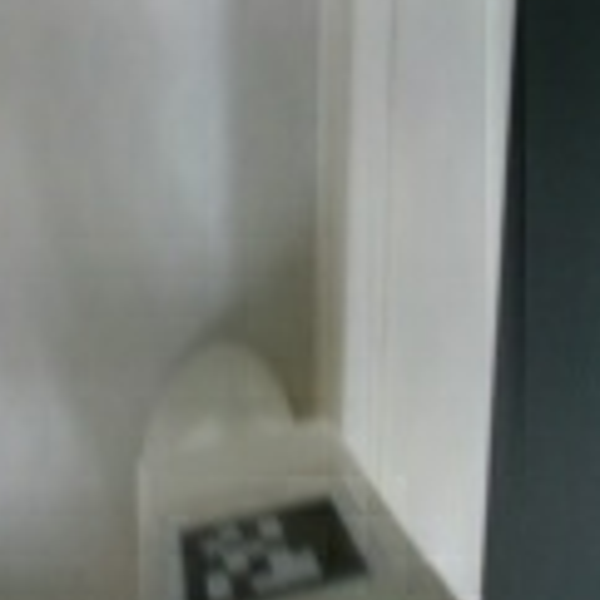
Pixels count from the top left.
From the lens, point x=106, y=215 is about 15 centimeters away.
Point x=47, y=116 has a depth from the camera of 15 centimeters.
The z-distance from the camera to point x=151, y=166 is 15 centimeters.
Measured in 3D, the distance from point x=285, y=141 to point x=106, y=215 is 4 centimeters.
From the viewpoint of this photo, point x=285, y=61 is 15 centimeters away.
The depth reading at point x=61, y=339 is 15 centimeters.
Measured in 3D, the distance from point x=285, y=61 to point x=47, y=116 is 5 centimeters.
